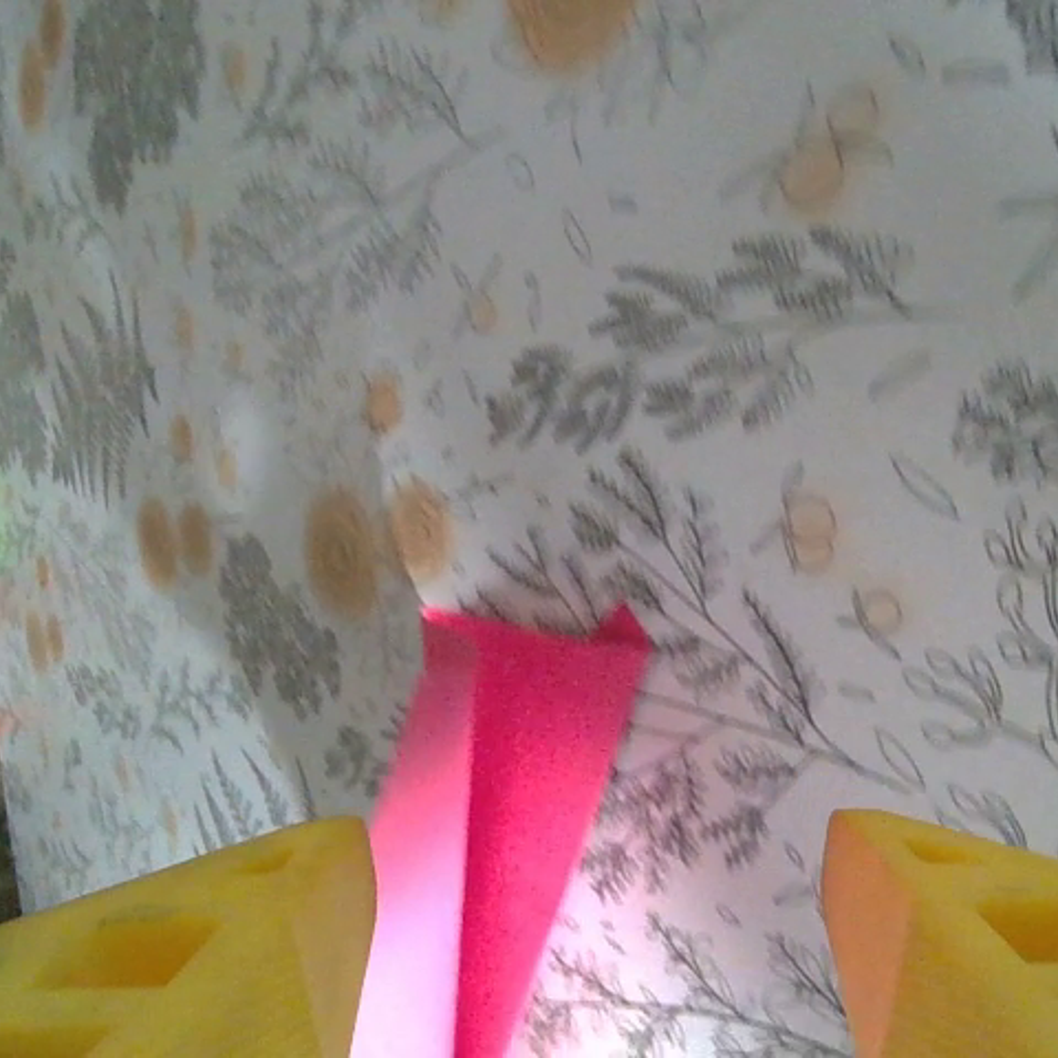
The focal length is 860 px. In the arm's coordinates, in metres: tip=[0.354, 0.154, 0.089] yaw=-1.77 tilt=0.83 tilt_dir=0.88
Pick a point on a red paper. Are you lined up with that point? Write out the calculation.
Red paper: at (516, 726)
Going straight down, the gripper lands at: (899, 703)
Offset right in the image ≈ -0.089 m
Offset up in the image ≈ -0.020 m
Image right, in the arm's axes = (cos(yaw), sin(yaw)) = (cos(-1.77), sin(-1.77)) = (-0.198, -0.980)
Image up, in the arm's axes = (-sin(yaw), cos(yaw)) = (0.980, -0.198)
Move = offset right × image right + offset up × image up = -0.089 × (-0.198, -0.980) + (-0.020) × (0.980, -0.198) = (-0.002, 0.091) m
Target = tip + move = (0.354, 0.154) + (-0.002, 0.091) = (0.352, 0.245) m
Length of the move = √((-0.002)² + 0.091²) = 0.091 m
Lined up (within 0.02 m)? 0.091 ≥ 0.02, so no
